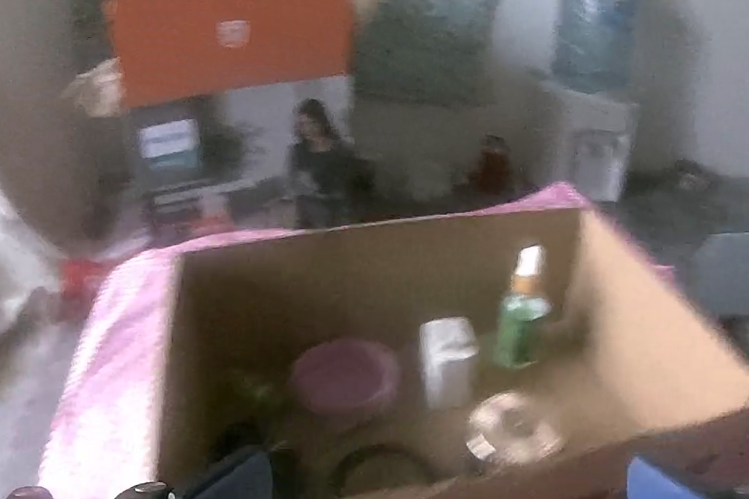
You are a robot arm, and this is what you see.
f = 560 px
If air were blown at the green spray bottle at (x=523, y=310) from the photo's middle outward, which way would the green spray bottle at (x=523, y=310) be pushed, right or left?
Right

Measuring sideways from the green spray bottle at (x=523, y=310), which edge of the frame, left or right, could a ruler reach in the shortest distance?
Right

